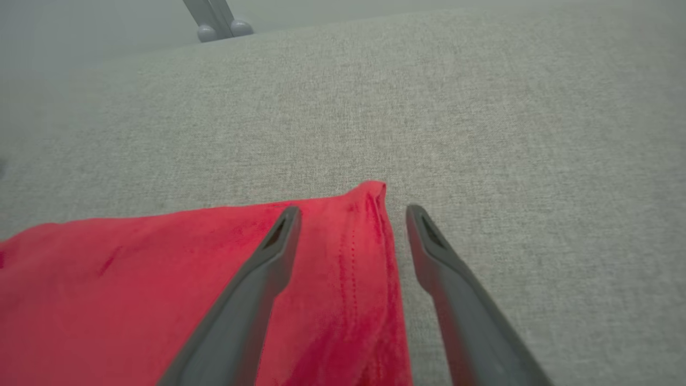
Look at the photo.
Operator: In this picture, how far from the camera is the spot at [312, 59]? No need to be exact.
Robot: 0.20 m.
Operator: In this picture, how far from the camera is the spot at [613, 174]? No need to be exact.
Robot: 0.13 m.
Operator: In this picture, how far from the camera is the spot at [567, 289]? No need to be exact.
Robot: 0.11 m.
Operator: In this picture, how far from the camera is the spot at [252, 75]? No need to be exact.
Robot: 0.20 m.
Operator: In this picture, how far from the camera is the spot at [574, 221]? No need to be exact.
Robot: 0.12 m.
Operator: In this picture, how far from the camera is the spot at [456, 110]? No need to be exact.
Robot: 0.16 m.
